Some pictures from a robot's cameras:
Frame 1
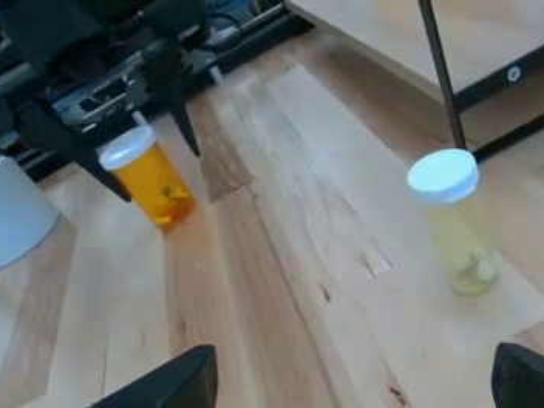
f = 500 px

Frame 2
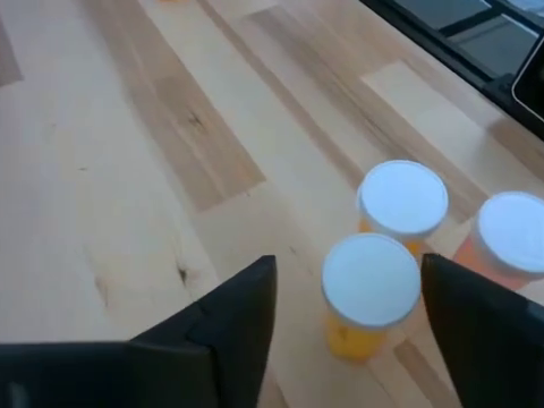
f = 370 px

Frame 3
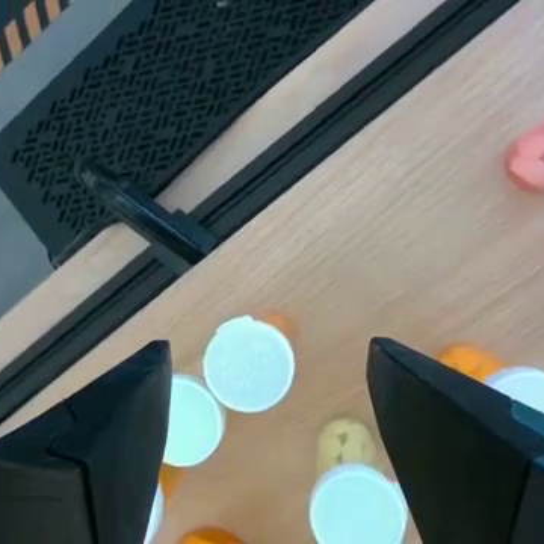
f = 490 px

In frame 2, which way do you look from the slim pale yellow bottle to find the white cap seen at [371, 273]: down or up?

down

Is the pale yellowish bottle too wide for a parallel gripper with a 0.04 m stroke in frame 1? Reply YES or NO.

NO

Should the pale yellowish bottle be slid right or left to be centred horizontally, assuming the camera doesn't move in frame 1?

left

